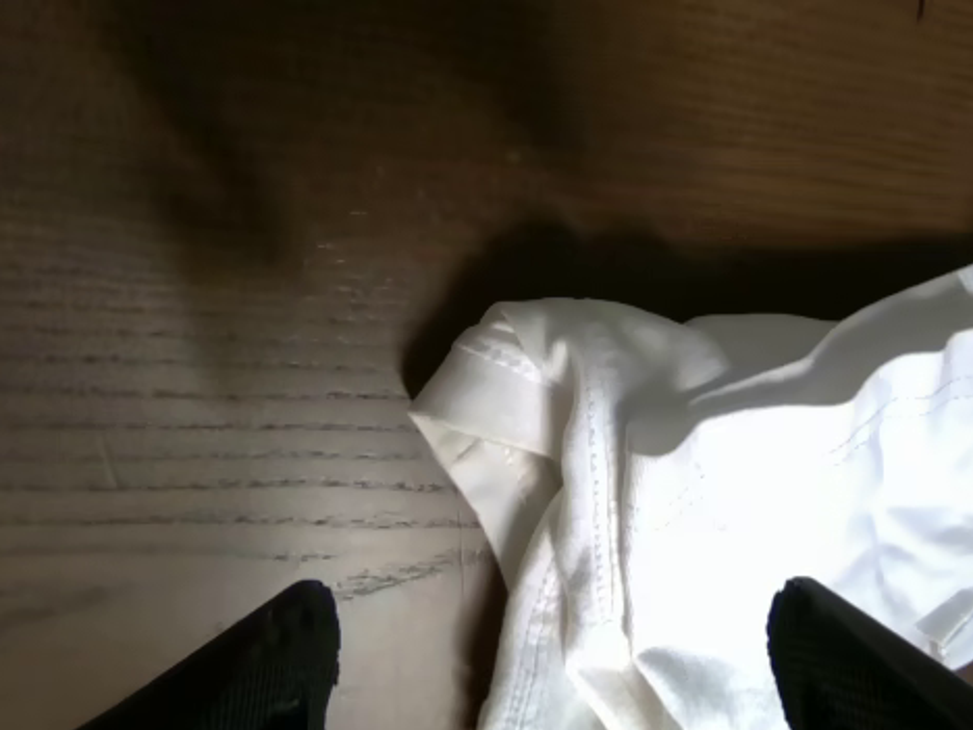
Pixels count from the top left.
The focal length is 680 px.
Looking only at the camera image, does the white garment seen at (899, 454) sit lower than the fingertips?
no
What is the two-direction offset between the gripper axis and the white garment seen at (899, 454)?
right by 9.3 cm / down by 2.5 cm
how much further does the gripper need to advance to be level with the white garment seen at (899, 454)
around 8.1 cm
